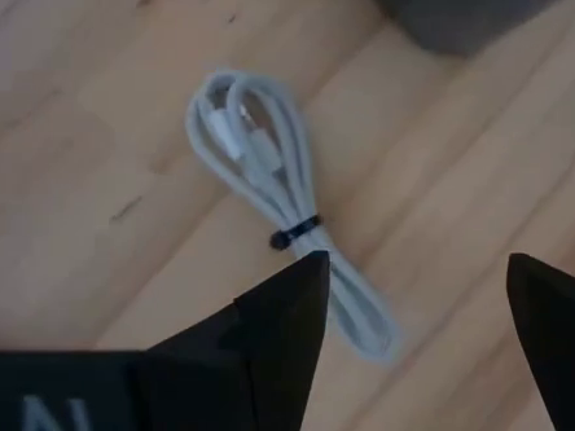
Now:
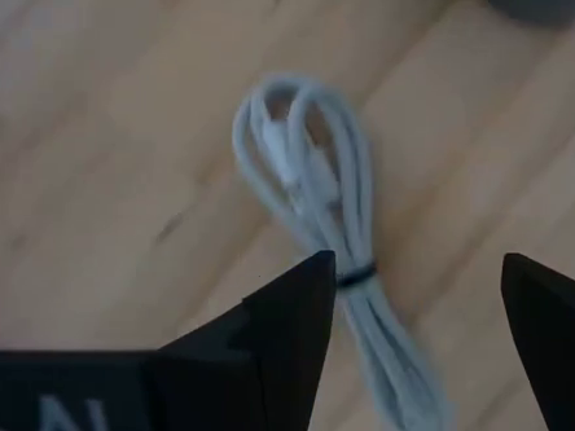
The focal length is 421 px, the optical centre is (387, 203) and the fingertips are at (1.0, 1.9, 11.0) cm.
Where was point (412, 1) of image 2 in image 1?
[344, 29]
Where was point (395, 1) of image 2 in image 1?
[330, 28]
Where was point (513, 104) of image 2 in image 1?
[426, 115]
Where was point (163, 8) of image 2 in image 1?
[134, 20]
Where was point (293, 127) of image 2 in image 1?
[232, 109]
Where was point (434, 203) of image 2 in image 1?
[366, 185]
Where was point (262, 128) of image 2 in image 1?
[208, 114]
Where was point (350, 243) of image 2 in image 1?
[295, 201]
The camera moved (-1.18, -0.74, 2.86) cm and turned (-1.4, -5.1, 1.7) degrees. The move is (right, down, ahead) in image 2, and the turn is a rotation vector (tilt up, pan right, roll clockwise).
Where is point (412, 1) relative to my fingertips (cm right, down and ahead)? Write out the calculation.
In image 1: (344, 29)
Lens distortion: small
With the camera's turn undone = (344, 29) rotated by (1.4, 5.1, -1.7) degrees = (376, 19)
Parallax in x = 376 − 412 = -36 px
Pixels from centre = 376 − 387 = -11 px
Depth = (focal length × move right − pixels from centre × move ahead) / parallax = (421 × (-1.18) − (-11) × 2.86) / (-36) = (-496.78 − (-31.46)) / (-36) = -465.32 / (-36) = 12.9 cm
Right of the camera = (x − centre x) × depth / focal length = (412 − 387) × 12.9 / 421 = 0.8 cm
Down from the camera = (y − centre y) × depth / focal length = (1 − 203) × 12.9 / 421 = -6.2 cm
From the fingertips = (right, down, depth) − fingertips = (0.8, -6.2, 12.9) − (1.0, 1.9, 11.0) = (-0.2, -8.1, 1.9) cm
Between the fingers? no
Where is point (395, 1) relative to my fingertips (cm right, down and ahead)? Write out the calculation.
In image 1: (330, 28)
Lens distortion: small
With the camera's turn undone = (330, 28) rotated by (1.4, 5.1, -1.7) degrees = (362, 19)
Parallax in x = 362 − 395 = -33 px
Pixels from centre = 362 − 387 = -25 px
Depth = (focal length × move right − pixels from centre × move ahead) / parallax = (421 × (-1.18) − (-25) × 2.86) / (-33) = (-496.78 − (-71.5)) / (-33) = -425.28 / (-33) = 12.9 cm
Right of the camera = (x − centre x) × depth / focal length = (395 − 387) × 12.9 / 421 = 0.2 cm
Down from the camera = (y − centre y) × depth / focal length = (1 − 203) × 12.9 / 421 = -6.2 cm
From the fingertips = (right, down, depth) − fingertips = (0.2, -6.2, 12.9) − (1.0, 1.9, 11.0) = (-0.8, -8.1, 1.9) cm
Between the fingers? no
